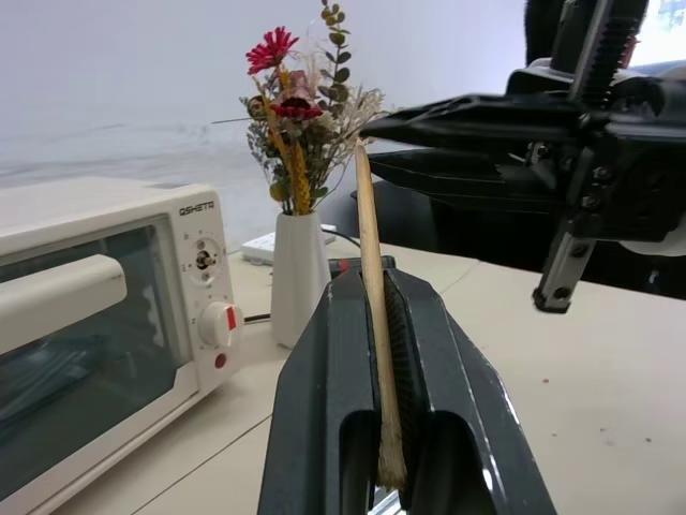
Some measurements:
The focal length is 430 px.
how far away is point (488,163) from point (411,120)
In centimetres, please.
=> about 3.0cm
How much greater is the camera distance to point (176,158) than to point (125,209) (centimetres)?
=> about 41.6cm
What is the depth value of point (411,120) (centimetres)?
=> about 14.1cm
what is the distance from camera to point (51,261) minus the distance to point (19,337)
In centimetres, please.
=> about 4.9cm
distance from point (176,158) to point (19,337) (centimetres)?
=> about 55.3cm
How far off is point (488,163) from whoever took this picture (centimetres)?
=> about 14.0cm
Guess how far point (479,372) is from the lens. In centimetres, please.
=> about 6.3cm
